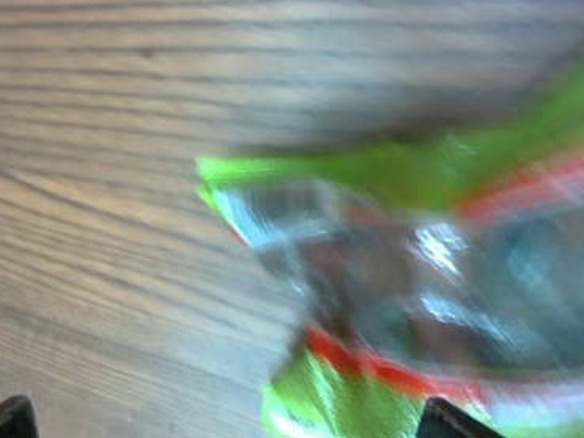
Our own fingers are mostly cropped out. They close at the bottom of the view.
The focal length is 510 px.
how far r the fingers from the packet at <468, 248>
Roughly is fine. Roughly 5 inches
